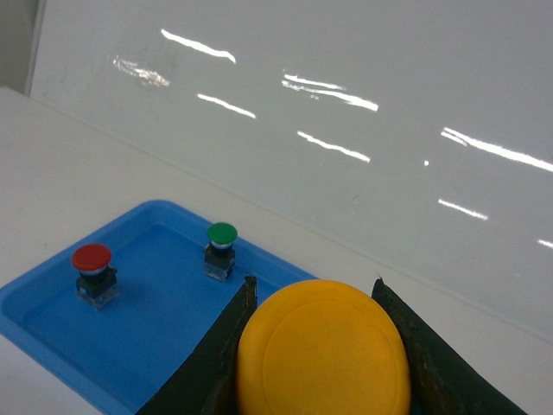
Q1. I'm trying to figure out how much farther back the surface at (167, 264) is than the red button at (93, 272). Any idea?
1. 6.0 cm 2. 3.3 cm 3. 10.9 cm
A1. 3. 10.9 cm

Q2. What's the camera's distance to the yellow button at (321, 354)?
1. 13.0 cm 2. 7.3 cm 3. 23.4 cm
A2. 2. 7.3 cm

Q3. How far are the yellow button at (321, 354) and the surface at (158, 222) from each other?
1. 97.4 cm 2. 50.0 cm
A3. 2. 50.0 cm

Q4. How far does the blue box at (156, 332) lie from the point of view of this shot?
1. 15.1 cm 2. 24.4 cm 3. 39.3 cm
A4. 3. 39.3 cm

